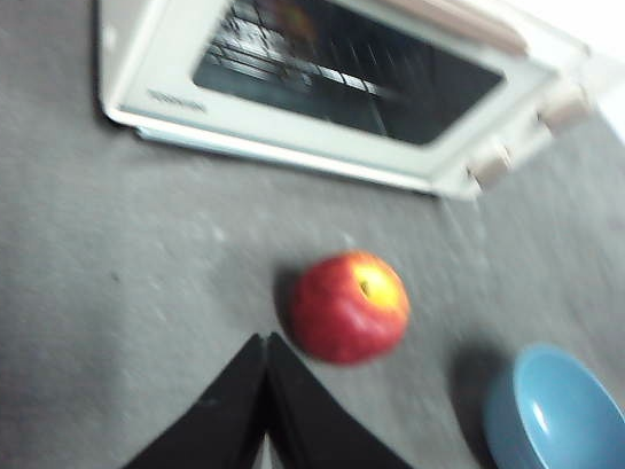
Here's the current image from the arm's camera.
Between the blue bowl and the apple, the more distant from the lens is the blue bowl.
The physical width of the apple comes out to three inches.
